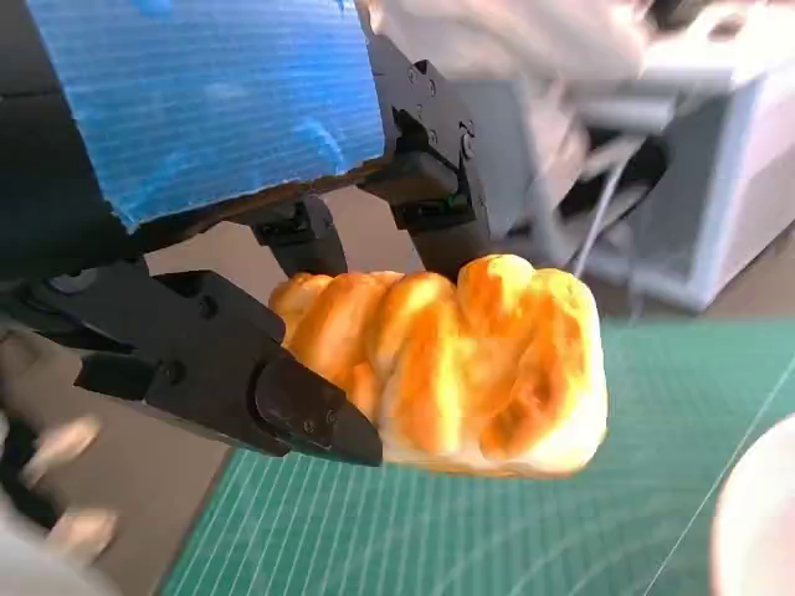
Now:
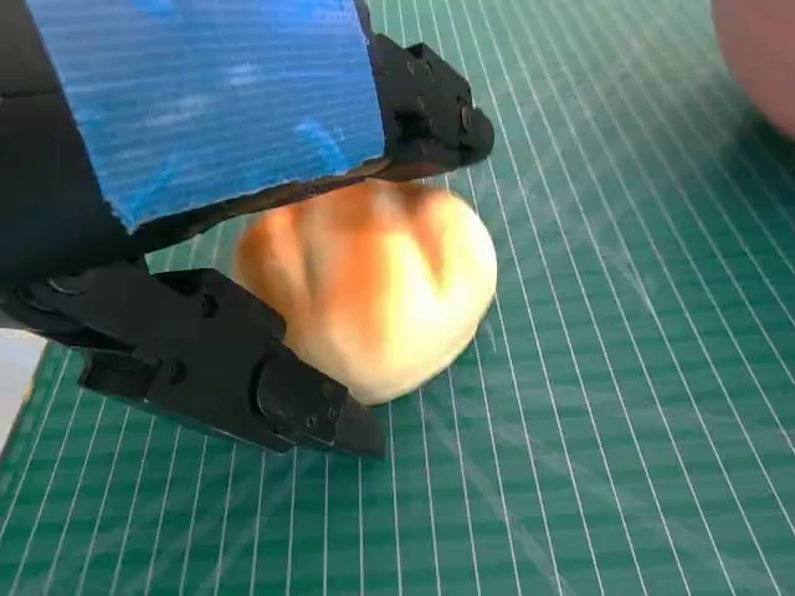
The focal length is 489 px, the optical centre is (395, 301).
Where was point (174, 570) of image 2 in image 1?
out of view
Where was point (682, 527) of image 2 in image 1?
out of view
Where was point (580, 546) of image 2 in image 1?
out of view
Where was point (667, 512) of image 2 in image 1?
out of view
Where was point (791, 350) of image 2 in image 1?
out of view
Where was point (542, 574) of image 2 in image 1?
out of view
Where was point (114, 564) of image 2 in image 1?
out of view
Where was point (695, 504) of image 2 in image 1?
out of view
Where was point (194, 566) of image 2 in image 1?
out of view
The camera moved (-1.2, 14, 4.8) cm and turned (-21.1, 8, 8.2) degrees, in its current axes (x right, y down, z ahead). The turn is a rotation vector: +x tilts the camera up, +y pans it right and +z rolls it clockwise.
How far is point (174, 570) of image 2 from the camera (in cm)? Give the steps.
Match in image 1: out of view, so can't triangulate
Depth ~ 13.1 cm
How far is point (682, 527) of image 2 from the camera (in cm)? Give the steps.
Match in image 1: out of view, so can't triangulate
Depth ~ 12.3 cm
